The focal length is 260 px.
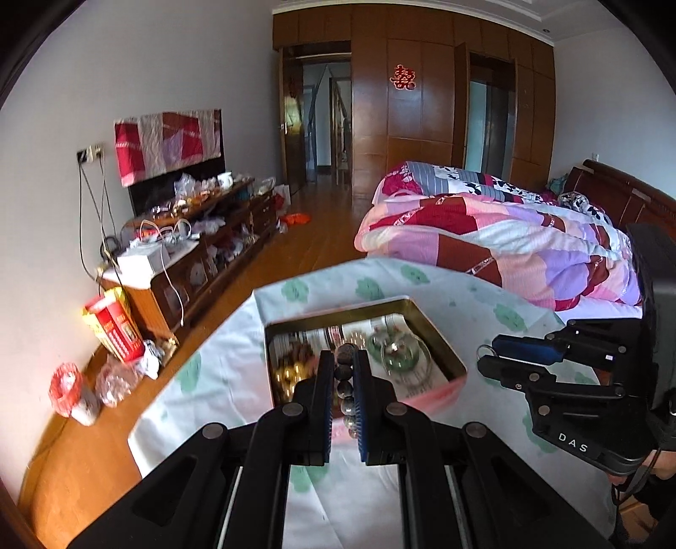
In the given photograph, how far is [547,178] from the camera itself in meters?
2.263

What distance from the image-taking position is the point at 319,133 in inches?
158.71

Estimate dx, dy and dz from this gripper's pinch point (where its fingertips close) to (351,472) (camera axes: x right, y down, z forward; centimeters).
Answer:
(1.0, 13.3, 6.7)

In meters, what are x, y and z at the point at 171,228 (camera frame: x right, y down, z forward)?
(-0.824, -0.304, 1.049)

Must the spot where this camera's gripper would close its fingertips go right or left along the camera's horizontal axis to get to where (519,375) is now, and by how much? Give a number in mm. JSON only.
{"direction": "right", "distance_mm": 119}

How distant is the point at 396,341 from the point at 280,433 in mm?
236

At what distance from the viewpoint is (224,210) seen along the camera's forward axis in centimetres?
157.1

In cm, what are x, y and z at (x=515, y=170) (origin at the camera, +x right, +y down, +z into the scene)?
(206.2, -142.1, 231.8)

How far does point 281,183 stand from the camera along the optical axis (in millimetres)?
3026

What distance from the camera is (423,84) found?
2.126 meters

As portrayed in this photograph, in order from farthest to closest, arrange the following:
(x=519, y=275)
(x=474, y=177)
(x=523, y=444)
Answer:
1. (x=474, y=177)
2. (x=519, y=275)
3. (x=523, y=444)

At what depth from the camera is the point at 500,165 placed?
2.680m

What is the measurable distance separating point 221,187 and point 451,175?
142.5 cm

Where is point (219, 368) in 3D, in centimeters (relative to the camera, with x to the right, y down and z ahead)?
(-14.9, 9.6, 28.5)

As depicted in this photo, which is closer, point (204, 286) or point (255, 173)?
point (204, 286)

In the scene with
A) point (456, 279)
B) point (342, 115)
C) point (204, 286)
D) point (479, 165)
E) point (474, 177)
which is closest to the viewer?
point (456, 279)

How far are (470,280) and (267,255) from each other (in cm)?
162.4

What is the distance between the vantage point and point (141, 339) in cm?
98.3

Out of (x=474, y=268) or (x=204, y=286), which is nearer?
(x=474, y=268)

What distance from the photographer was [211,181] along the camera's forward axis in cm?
134.3

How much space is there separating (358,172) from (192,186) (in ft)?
7.383

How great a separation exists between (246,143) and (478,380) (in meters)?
2.562

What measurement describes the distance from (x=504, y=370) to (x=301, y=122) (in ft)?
13.174

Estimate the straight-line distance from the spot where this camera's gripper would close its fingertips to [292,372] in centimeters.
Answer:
12.9

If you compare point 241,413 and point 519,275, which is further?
point 519,275

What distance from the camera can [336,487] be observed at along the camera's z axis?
18.5 cm

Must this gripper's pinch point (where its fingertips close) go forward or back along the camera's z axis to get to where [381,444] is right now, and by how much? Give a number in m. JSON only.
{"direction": "back", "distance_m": 0.065}
